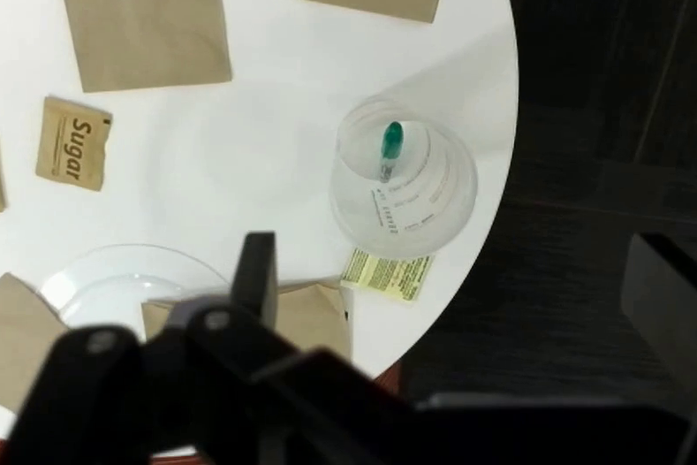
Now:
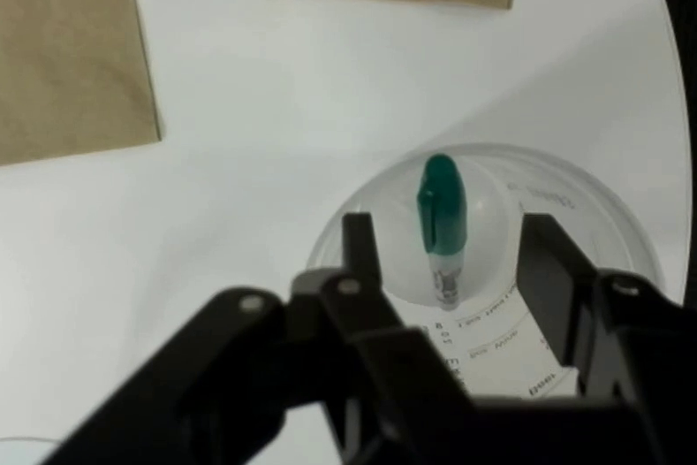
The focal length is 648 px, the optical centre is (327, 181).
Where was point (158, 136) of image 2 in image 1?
[229, 78]
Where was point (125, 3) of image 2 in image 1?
[215, 1]
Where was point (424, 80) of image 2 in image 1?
[382, 58]
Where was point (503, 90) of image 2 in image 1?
[424, 67]
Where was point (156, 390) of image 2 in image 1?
on the gripper
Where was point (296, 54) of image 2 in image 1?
[312, 38]
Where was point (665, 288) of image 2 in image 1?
[495, 177]
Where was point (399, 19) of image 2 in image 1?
[371, 23]
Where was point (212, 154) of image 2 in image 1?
[259, 90]
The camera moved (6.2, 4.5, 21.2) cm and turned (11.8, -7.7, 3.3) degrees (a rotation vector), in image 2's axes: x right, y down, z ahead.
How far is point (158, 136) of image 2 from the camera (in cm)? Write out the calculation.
In image 1: (229, 78)
Lens distortion: small
With the camera's turn undone = (229, 78) rotated by (-11.8, 7.7, -3.3) degrees = (316, 216)
Disparity in x = 316 - 158 = 158 px
Pixels from centre = 316 - 327 = -11 px
Depth = (focal length × move right - pixels from centre × move ahead) / disparity = (648 × 6.2 - (-11) × 21.2) / 158 = (4017.6 - (-233.2)) / 158 = 4250.8 / 158 = 26.9 cm
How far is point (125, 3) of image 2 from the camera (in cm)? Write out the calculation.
In image 1: (215, 1)
Lens distortion: small
With the camera's turn undone = (215, 1) rotated by (-11.8, 7.7, -3.3) degrees = (300, 144)
Disparity in x = 300 - 125 = 175 px
Pixels from centre = 300 - 327 = -27 px
Depth = (focal length × move right - pixels from centre × move ahead) / disparity = (648 × 6.2 - (-27) × 21.2) / 175 = (4017.6 - (-572.4)) / 175 = 4590 / 175 = 26.2 cm
